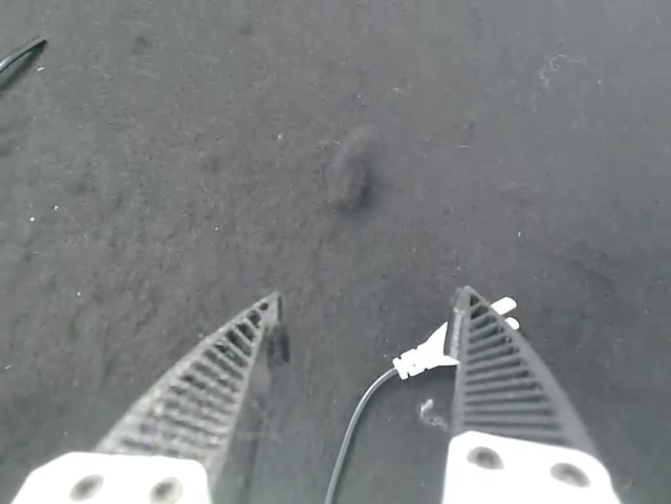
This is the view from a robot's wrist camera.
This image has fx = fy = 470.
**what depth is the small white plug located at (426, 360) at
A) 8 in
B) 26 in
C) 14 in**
A)

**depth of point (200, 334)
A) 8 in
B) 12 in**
A)

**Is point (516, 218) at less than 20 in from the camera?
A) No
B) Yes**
B)

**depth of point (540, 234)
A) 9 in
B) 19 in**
A)

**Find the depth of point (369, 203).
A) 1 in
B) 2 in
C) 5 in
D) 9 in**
D)

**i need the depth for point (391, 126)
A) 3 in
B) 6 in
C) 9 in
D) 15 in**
C)

